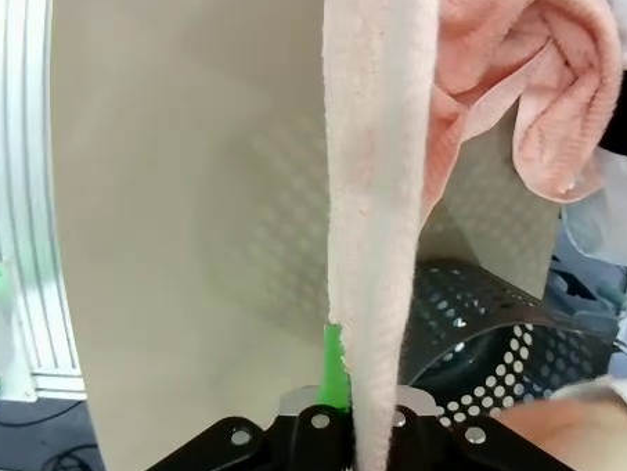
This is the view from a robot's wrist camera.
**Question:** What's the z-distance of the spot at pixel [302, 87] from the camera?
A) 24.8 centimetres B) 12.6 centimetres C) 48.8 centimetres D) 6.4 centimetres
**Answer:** C

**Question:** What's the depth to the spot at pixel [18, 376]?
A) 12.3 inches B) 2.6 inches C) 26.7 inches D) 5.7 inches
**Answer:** C

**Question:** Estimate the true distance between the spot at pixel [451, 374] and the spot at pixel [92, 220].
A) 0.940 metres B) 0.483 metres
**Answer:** B

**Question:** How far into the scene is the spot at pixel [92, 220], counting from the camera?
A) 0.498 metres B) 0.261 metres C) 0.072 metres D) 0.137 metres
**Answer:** A

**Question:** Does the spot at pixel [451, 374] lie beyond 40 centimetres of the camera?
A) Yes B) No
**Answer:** A

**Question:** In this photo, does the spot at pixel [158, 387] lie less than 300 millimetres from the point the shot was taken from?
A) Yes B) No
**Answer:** B

